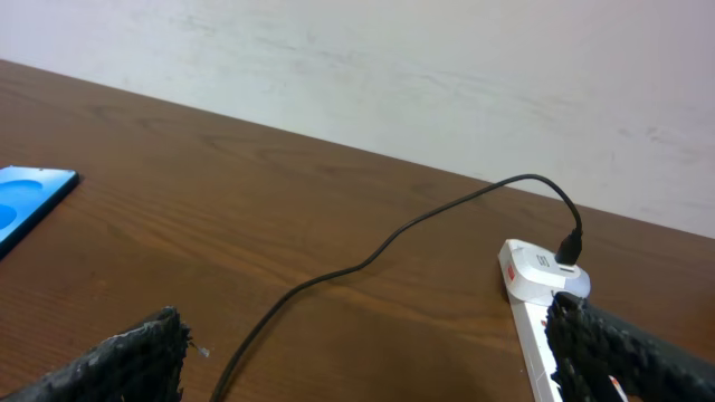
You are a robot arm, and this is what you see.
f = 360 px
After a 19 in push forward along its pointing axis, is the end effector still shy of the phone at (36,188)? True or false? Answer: False
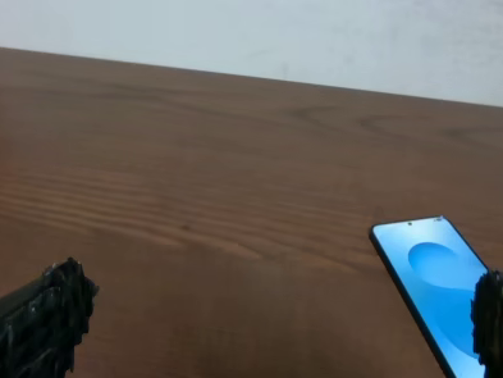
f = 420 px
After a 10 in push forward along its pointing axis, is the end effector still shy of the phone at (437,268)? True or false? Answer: False
